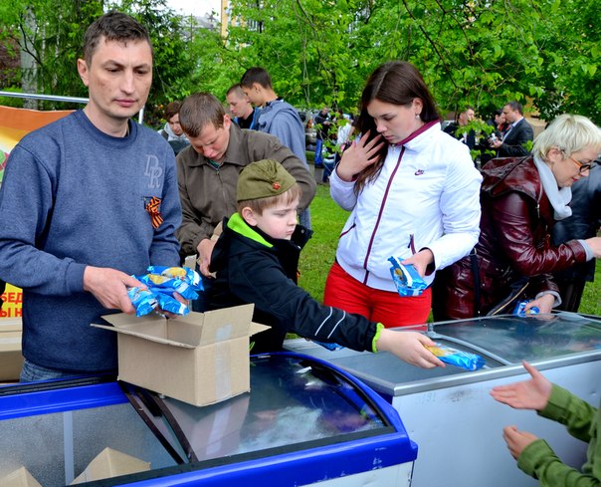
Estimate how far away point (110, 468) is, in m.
1.94
